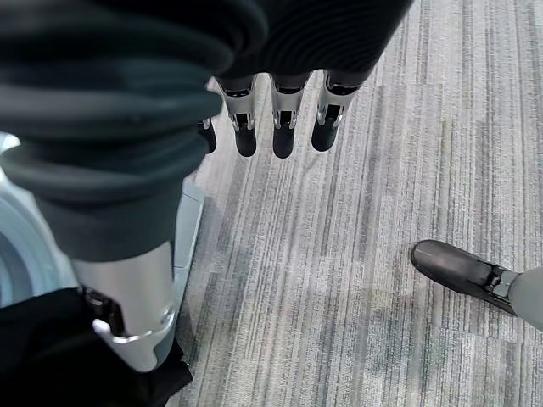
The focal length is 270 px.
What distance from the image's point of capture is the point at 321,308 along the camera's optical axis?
510mm

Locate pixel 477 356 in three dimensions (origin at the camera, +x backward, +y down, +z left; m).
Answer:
(-0.441, 0.233, -0.363)

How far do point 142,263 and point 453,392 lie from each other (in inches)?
22.93

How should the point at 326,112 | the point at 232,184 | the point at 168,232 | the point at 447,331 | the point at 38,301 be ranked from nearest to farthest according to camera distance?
the point at 168,232 < the point at 326,112 < the point at 38,301 < the point at 447,331 < the point at 232,184

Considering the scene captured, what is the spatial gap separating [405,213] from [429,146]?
0.472 feet

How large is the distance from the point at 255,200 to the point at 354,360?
362 millimetres

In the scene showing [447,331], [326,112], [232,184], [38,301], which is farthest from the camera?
[232,184]

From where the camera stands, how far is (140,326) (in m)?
0.086

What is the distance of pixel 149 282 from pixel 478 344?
57.4 cm

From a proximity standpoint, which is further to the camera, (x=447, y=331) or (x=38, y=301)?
(x=447, y=331)

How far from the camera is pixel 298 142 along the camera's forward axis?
1.967 ft

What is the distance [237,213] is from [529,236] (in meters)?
0.530

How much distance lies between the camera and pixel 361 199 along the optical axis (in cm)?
53.6

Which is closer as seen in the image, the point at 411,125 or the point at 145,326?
the point at 145,326

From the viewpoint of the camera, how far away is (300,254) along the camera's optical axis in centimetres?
54.1

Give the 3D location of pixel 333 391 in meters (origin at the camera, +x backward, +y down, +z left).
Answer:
(-0.478, 0.312, -0.133)

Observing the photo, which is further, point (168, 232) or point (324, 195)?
point (324, 195)

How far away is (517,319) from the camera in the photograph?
0.435m

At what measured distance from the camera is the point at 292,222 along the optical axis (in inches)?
22.06

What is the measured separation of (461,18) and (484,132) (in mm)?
269

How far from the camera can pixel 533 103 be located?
0.491 m

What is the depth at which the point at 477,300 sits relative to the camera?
1.499 feet

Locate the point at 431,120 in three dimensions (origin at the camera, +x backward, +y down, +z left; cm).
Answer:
(-53.6, -19.0, -34.6)
